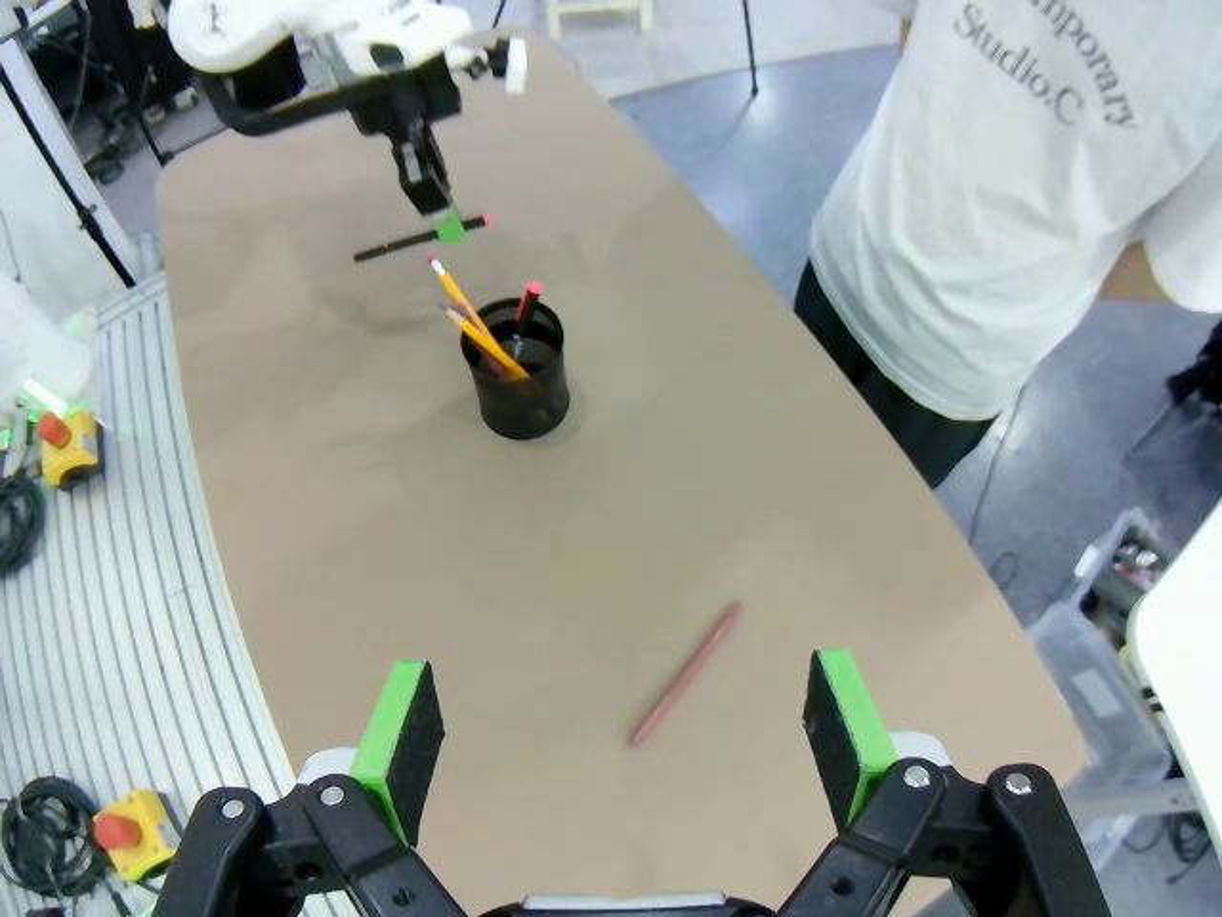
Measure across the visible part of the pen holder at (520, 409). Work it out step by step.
Actual size ≈ 12.0 cm
Opposite edges: (508, 298), (520, 437)
Size in pixels = sqrt((520 - 508)^2 + (437 - 298)^2) = 140 px
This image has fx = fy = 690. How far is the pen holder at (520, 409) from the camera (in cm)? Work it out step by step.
Distance from the camera = focal length * actual size / size in pixels = 690 * 12.0 / 140 = 59.1 cm
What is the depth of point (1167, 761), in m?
1.149
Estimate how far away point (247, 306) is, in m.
0.676
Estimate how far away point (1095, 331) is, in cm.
187.6
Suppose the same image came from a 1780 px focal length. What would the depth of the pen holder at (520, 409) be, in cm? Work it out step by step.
Distance from the camera = focal length * actual size / size in pixels = 1780 * 12.0 / 140 = 152.6 cm
